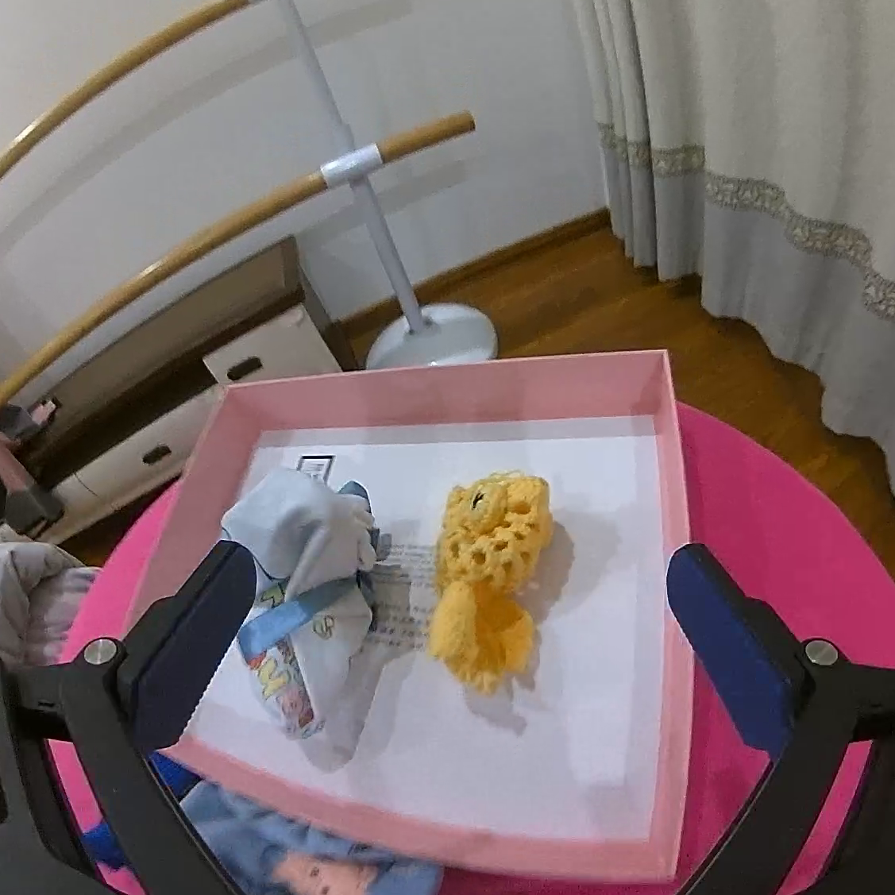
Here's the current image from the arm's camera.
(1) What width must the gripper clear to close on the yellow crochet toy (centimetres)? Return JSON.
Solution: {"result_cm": 4.1}
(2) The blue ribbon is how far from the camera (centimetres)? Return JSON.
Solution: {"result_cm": 19.7}
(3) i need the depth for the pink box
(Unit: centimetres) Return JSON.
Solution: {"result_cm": 19.8}
